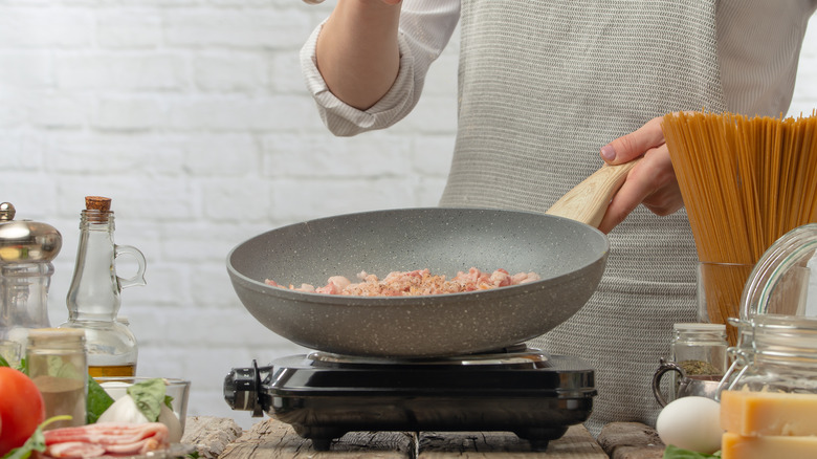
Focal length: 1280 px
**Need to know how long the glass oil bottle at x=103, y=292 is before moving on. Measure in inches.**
~5.9 in

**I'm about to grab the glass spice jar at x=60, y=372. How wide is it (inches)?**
~1.6 in

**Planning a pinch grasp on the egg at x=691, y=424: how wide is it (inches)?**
~1.9 in

